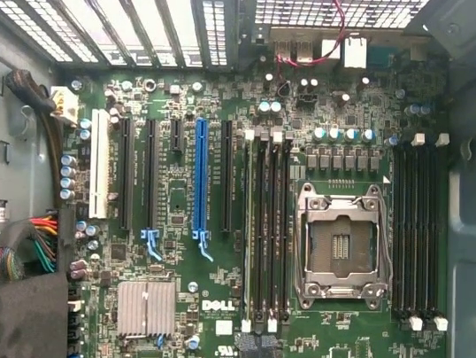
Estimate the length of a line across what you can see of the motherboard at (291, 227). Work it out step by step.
True size ~ 30.3 cm
Edges: (76, 226), (445, 229)
Size in pixels = sqrt((445 - 76)**2 + (229 - 226)**2) = 369 px
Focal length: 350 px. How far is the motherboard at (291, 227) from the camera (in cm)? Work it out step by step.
Distance from the camera = focal length * true size / size in pixels = 350 * 30.3 / 369 = 28.7 cm
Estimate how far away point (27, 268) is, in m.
0.26
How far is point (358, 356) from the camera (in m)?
0.29
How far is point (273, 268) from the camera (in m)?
0.28
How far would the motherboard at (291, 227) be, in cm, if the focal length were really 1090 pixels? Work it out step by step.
Distance from the camera = focal length * true size / size in pixels = 1090 * 30.3 / 369 = 89.5 cm
